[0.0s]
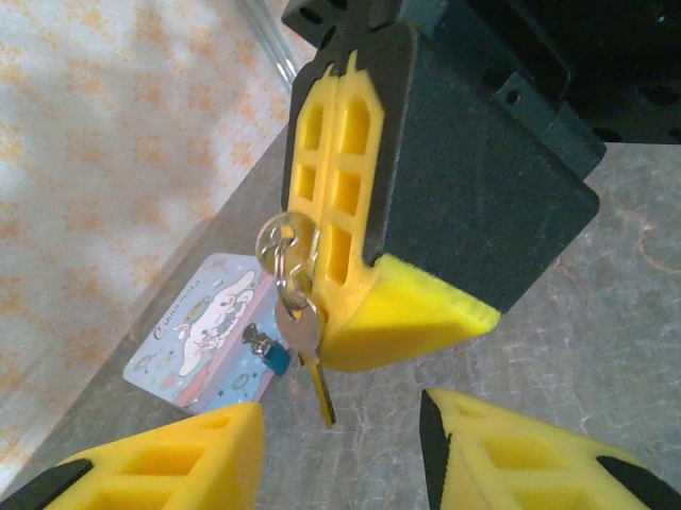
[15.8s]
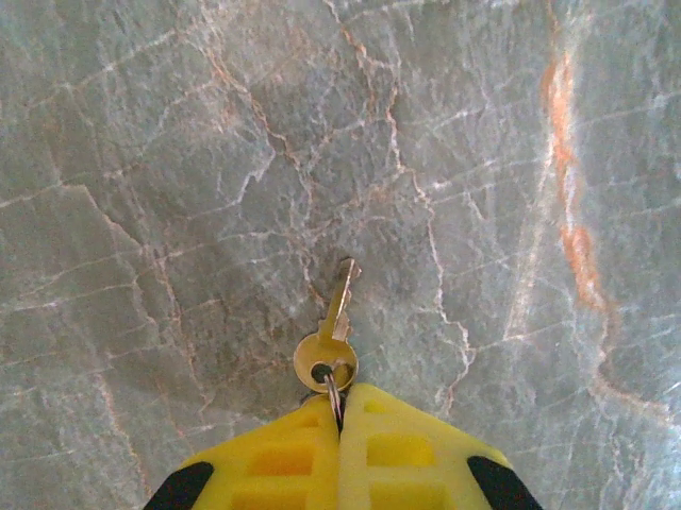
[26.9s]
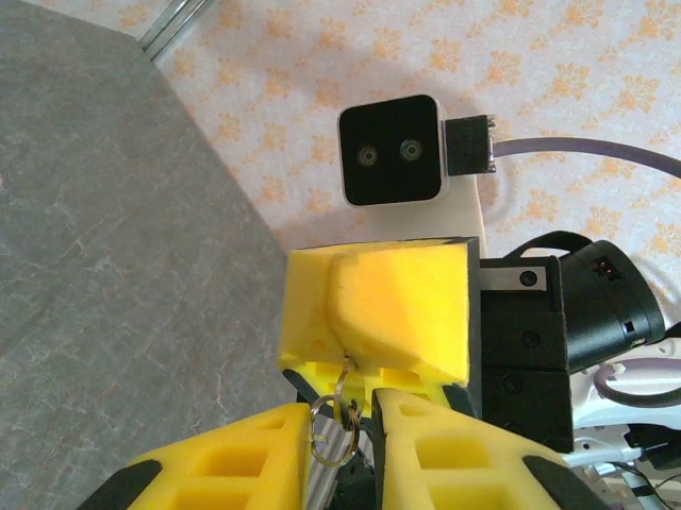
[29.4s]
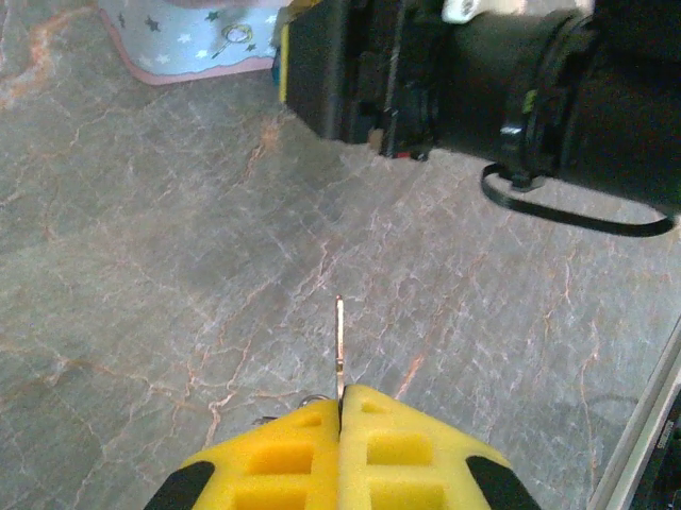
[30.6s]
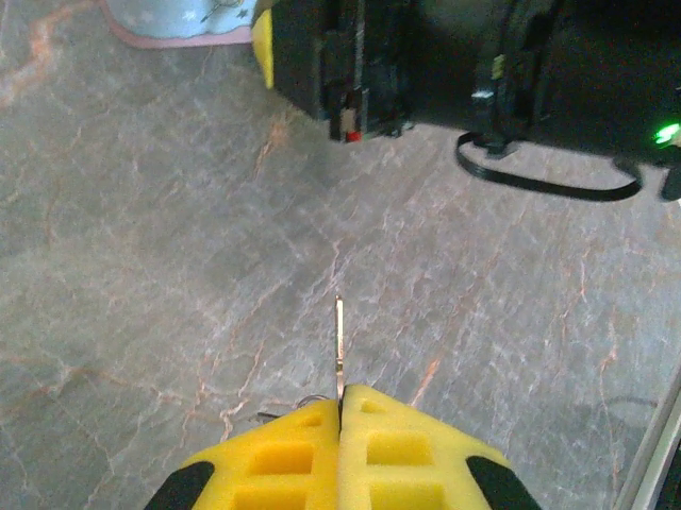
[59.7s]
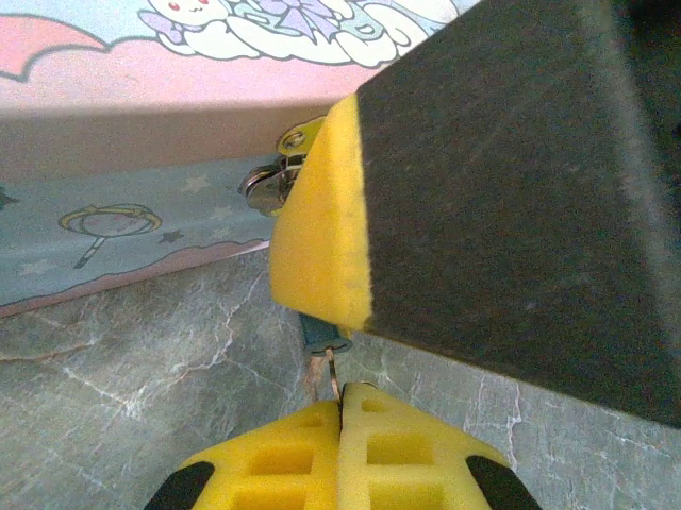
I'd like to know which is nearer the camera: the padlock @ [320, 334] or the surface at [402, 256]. It's the surface at [402, 256].
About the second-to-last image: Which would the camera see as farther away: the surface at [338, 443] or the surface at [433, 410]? The surface at [433, 410] is the more distant one.
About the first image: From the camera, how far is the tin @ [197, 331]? Roughly 43.1 cm.
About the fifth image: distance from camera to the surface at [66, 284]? Close to 16.5 cm.
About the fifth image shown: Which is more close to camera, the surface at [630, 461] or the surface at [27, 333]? The surface at [27, 333] is in front.
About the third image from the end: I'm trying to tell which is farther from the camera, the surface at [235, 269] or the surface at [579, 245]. The surface at [579, 245], I'd say.
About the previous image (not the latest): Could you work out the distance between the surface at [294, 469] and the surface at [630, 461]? Estimated: 40.8 cm.
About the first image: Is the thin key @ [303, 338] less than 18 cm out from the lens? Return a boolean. true
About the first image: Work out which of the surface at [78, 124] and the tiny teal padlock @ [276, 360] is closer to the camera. It's the tiny teal padlock @ [276, 360].
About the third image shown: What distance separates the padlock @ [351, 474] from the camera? I'd say 56.8 cm.
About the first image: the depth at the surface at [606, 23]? Approximately 7.1 cm.
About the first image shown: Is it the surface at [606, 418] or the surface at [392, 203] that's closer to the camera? The surface at [392, 203], by the look of it.
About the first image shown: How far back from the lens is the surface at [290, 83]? About 87.4 cm from the camera.
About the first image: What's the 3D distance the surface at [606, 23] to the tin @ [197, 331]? About 42.3 cm, straight-line.
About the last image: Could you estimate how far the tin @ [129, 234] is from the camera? 9.3 cm or so.
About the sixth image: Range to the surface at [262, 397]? The surface at [262, 397] sits about 12.4 cm away.
